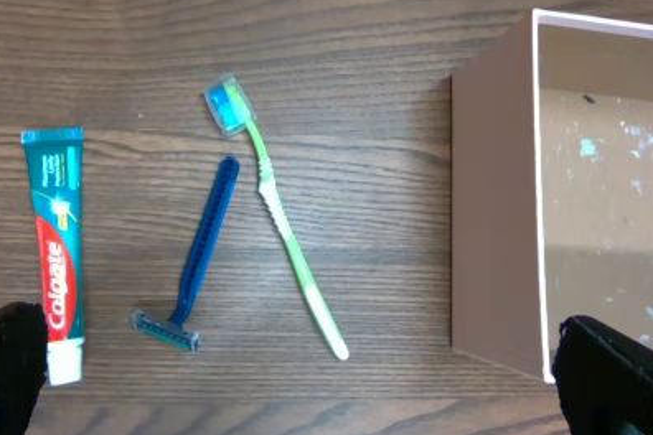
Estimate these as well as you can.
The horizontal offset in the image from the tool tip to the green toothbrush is 46 mm left.
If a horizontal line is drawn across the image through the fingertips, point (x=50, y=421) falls below it.
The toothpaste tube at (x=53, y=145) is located 270 mm from the end effector's fingertips.
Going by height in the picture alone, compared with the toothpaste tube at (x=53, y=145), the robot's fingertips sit lower.
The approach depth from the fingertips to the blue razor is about 159 mm.
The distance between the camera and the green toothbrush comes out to 338 mm.
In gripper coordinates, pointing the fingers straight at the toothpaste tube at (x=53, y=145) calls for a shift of 147 mm left and 69 mm down.
